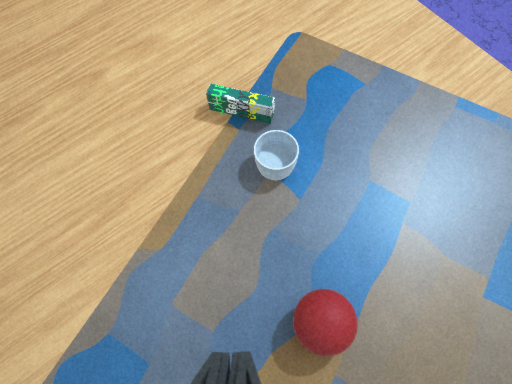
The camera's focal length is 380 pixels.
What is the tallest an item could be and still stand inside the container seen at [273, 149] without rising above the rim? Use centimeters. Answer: Around 1.9 cm.
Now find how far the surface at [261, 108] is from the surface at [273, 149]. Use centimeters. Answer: Around 3.4 cm.
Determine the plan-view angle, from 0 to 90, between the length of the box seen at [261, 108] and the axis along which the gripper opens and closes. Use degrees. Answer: Around 17°.
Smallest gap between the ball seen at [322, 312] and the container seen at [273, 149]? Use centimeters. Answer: Around 8.8 cm.
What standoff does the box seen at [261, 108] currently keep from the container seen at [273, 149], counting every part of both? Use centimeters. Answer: Around 2.0 cm.
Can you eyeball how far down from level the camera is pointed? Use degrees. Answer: Around 67°.
